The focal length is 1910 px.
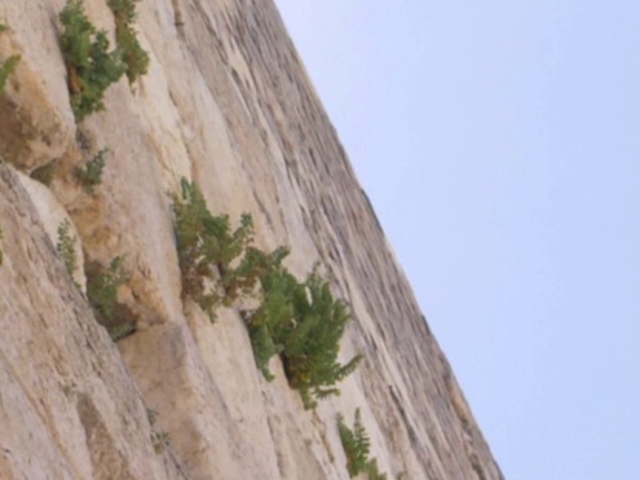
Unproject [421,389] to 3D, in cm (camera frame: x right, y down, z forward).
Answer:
(67, 99, 1295)

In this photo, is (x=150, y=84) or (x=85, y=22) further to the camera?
(x=150, y=84)

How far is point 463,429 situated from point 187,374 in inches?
337

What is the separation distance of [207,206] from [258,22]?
202 inches

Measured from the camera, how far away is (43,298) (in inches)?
198

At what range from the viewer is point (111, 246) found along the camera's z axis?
247 inches

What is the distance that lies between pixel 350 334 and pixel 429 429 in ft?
6.88

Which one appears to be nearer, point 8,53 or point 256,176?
point 8,53

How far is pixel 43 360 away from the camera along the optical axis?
16.0 ft

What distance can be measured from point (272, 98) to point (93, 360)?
664 cm

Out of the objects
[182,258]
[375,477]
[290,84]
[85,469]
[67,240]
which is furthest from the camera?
[290,84]

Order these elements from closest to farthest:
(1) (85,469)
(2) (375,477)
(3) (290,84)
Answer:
(1) (85,469) < (2) (375,477) < (3) (290,84)

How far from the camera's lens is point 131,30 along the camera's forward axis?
7451mm

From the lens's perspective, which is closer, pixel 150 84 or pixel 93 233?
pixel 93 233

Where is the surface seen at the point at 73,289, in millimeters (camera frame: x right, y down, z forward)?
(-686, 139, 5318)

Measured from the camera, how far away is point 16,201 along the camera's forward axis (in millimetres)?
5100

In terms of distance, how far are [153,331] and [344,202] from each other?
23.2 feet

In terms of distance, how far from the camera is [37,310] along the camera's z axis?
495 cm

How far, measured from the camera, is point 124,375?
5.49 m

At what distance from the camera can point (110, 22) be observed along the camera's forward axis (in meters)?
7.35

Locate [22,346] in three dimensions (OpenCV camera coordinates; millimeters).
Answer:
(-741, 268, 4751)

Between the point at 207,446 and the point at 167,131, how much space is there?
5.93 feet
